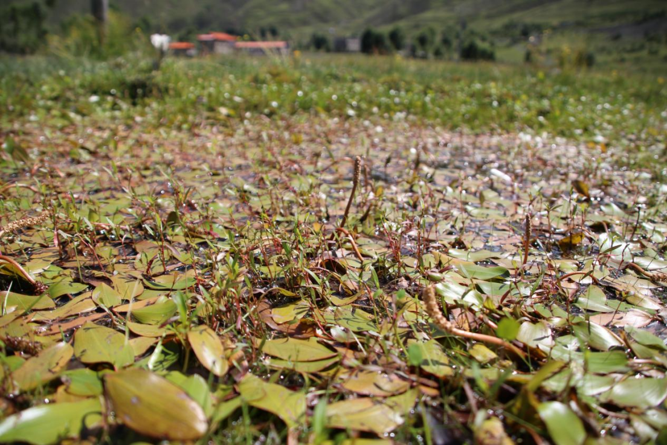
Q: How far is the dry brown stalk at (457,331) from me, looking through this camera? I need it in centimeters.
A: 39.6
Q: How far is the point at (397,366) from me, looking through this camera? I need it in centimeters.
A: 39.8
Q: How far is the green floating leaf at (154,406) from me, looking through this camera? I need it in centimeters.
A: 37.2
